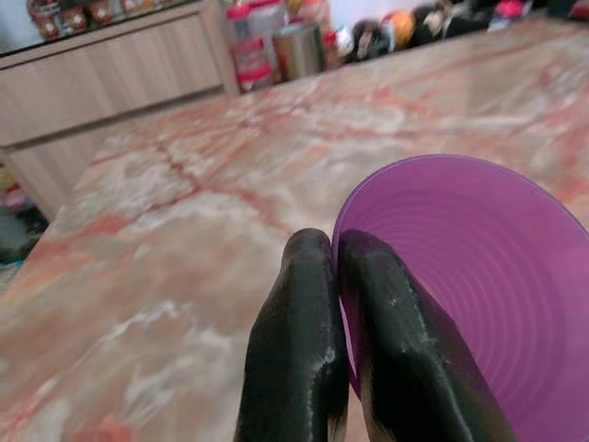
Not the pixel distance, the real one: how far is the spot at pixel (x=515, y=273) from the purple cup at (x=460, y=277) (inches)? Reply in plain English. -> The 3D distance between the spot at pixel (x=515, y=273) and the purple cup at (x=460, y=277) comes to 0.7 inches.
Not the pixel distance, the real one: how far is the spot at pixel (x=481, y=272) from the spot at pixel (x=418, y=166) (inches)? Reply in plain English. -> The 3D distance between the spot at pixel (x=481, y=272) and the spot at pixel (x=418, y=166) comes to 1.8 inches.
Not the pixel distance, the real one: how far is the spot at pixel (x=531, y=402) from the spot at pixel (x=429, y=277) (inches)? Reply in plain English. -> The 3D distance between the spot at pixel (x=531, y=402) and the spot at pixel (x=429, y=277) comes to 1.9 inches.
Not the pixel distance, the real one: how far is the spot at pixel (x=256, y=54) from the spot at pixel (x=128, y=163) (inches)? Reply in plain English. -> The 3D distance between the spot at pixel (x=256, y=54) and the spot at pixel (x=128, y=163) comes to 26.4 inches.
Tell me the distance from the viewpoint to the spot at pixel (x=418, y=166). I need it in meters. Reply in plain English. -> Looking through the camera, the spot at pixel (x=418, y=166) is about 0.119 meters away.
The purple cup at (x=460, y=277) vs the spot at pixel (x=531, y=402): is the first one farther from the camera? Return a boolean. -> true
